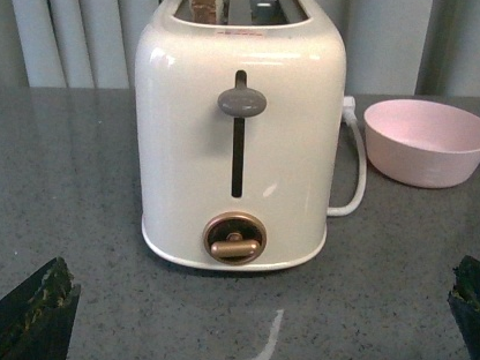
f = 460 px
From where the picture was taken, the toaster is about 22.6 cm away.
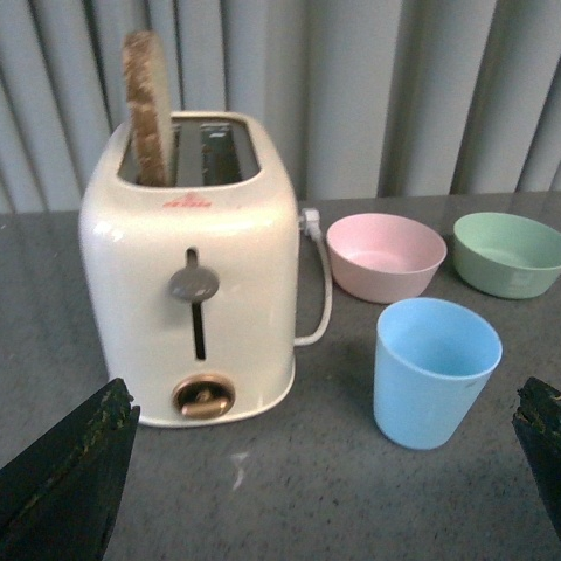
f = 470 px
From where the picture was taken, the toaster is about 23.7 cm away.
